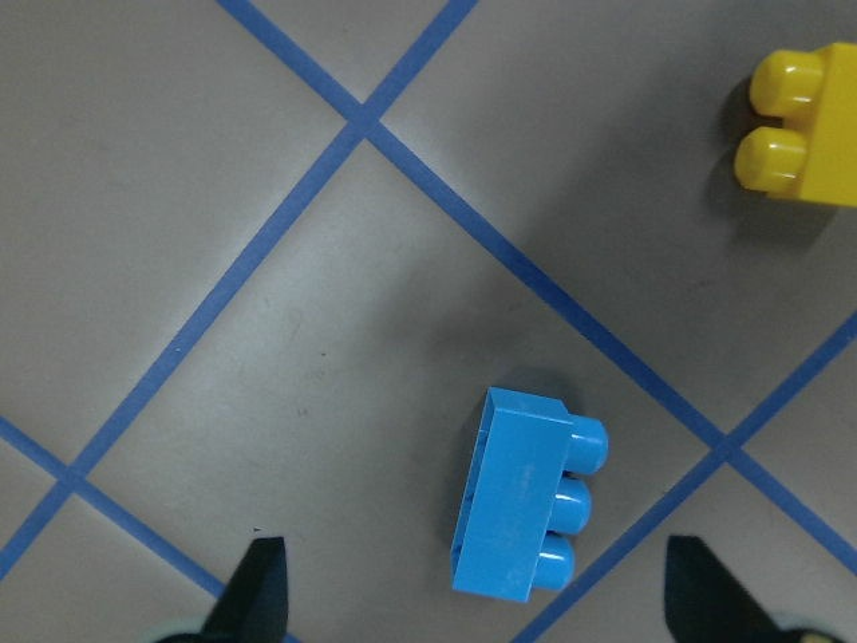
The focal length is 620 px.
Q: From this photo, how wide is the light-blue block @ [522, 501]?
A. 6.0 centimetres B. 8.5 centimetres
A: A
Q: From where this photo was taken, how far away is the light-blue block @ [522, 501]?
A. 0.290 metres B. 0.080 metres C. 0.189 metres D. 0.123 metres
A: A
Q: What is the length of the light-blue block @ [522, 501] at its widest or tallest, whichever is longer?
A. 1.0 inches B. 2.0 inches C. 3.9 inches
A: C
